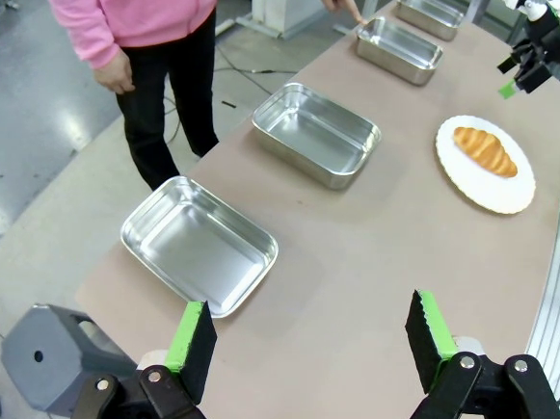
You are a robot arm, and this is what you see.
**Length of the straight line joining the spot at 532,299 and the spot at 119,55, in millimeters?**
942 millimeters

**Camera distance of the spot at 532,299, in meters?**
0.455 meters

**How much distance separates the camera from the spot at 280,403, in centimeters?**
37.8 centimeters

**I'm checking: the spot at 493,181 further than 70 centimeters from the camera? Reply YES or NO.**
NO

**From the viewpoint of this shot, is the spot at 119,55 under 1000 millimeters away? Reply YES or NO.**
YES

